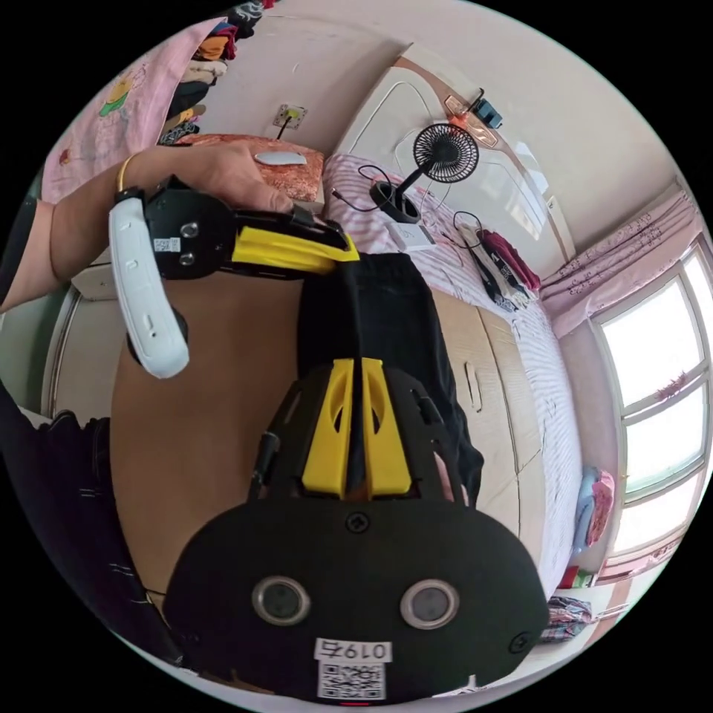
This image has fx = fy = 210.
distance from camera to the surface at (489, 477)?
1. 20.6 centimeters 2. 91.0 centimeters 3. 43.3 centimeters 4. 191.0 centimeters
3. 43.3 centimeters
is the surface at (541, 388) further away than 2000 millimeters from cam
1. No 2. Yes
1. No
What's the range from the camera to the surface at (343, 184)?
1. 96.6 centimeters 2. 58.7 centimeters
2. 58.7 centimeters
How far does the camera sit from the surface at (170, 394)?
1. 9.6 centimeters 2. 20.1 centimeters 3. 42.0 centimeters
2. 20.1 centimeters
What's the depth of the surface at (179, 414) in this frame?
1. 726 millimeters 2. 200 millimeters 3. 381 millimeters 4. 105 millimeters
2. 200 millimeters
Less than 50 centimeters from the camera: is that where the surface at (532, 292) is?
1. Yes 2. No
2. No
